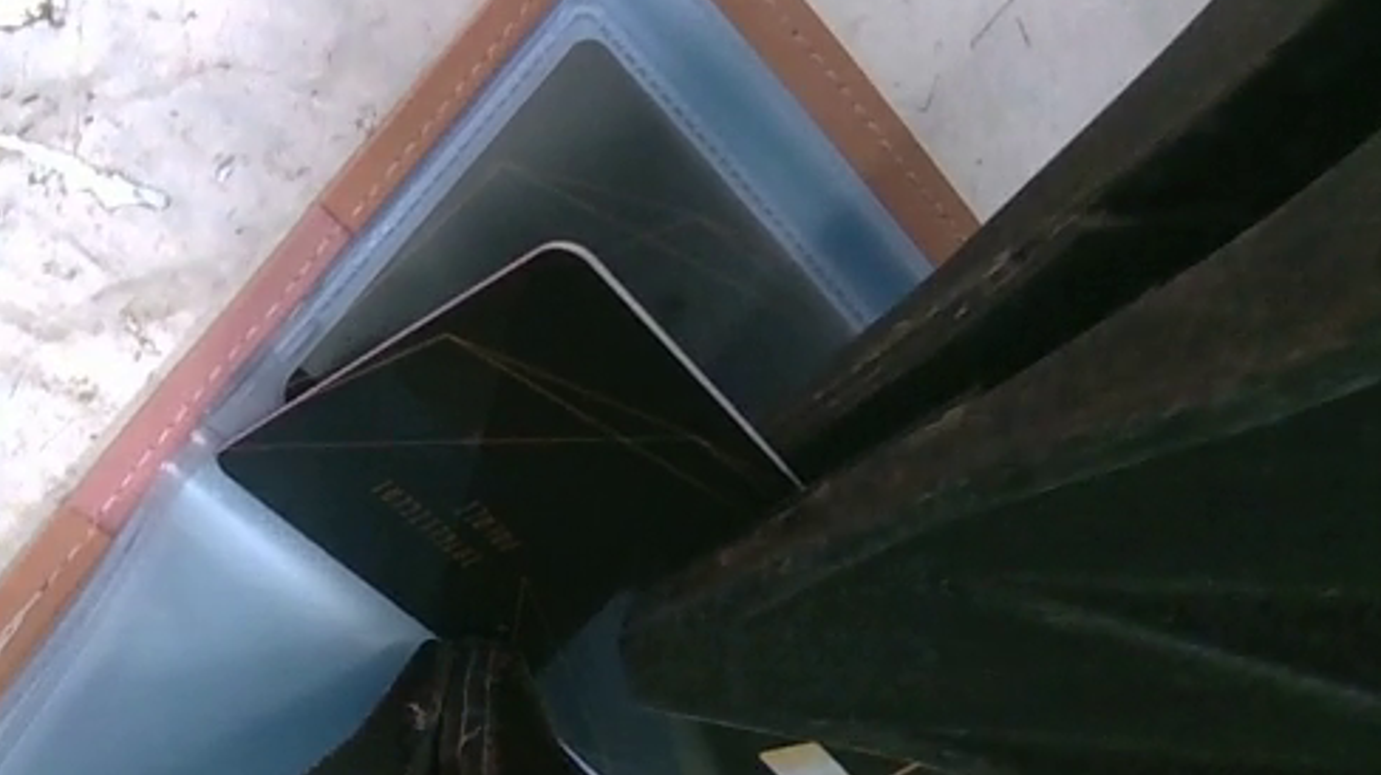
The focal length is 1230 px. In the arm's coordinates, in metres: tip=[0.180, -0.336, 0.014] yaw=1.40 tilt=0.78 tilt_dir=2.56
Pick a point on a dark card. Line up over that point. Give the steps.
Dark card: at (519, 462)
Spot straight below the gripper: (445, 655)
Error right in the image: about -0.004 m
Error up in the image: about 0.028 m
Image right, in the arm's axes = (cos(yaw), sin(yaw)) = (cos(1.40), sin(1.40)) = (0.170, 0.985)
Image up, in the arm's axes = (-sin(yaw), cos(yaw)) = (-0.985, 0.170)
Move = error right * image right + error up * image up = -0.004 * (0.170, 0.985) + 0.028 * (-0.985, 0.170) = (-0.028, 0.001) m
New position = tip + move = (0.180, -0.336) + (-0.028, 0.001) = (0.152, -0.335) m
Length of the move = sqrt((-0.028)^2 + 0.001^2) = 0.028 m
Lined up to begin with (within 0.02 m)? 0.028 >= 0.02, so no
